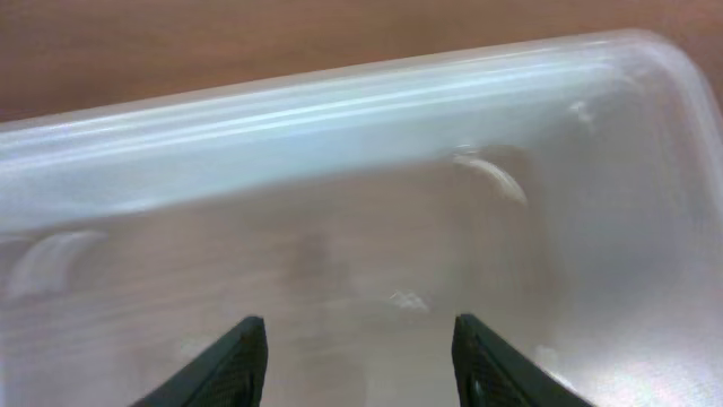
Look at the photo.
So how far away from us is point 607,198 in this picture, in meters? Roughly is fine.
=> About 0.23 m.
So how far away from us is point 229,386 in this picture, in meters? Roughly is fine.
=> About 0.07 m.
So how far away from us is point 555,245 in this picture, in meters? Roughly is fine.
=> About 0.22 m.
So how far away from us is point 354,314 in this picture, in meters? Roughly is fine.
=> About 0.21 m.
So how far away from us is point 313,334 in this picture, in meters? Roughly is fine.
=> About 0.21 m.
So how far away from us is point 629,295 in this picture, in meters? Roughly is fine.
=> About 0.23 m.
